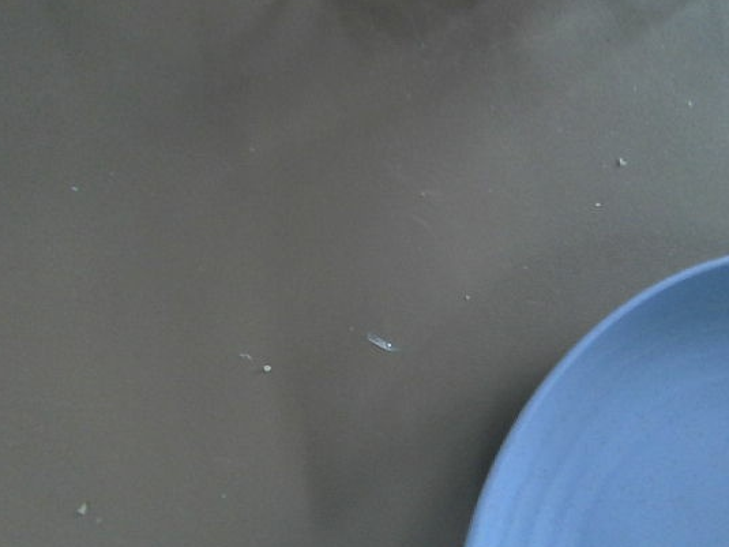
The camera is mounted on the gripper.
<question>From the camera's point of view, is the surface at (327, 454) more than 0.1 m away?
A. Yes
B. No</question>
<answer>A</answer>
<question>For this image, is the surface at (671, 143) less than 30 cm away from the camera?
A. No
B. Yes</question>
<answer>B</answer>
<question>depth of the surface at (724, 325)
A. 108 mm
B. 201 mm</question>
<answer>B</answer>
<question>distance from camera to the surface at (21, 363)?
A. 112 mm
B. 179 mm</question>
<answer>B</answer>
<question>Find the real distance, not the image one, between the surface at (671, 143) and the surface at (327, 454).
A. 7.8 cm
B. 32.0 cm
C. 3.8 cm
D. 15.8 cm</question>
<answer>D</answer>
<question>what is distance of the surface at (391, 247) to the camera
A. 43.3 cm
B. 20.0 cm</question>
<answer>B</answer>
